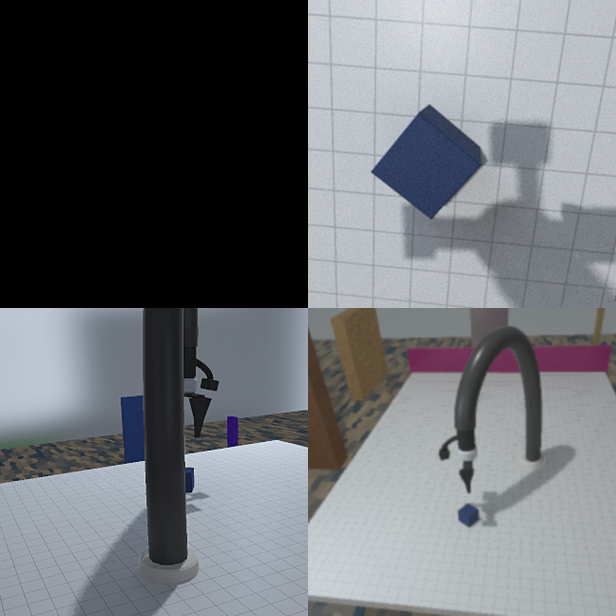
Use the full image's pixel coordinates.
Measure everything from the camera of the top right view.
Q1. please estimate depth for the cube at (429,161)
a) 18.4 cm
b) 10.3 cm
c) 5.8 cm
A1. a

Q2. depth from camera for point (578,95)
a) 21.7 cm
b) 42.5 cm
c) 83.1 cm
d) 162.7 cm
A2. a

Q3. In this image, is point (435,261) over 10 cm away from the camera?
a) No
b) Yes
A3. b

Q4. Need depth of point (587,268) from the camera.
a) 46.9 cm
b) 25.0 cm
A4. b

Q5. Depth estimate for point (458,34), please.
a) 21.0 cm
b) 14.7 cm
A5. a

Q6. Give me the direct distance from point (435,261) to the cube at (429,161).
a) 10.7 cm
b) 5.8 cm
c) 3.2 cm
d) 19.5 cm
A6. a

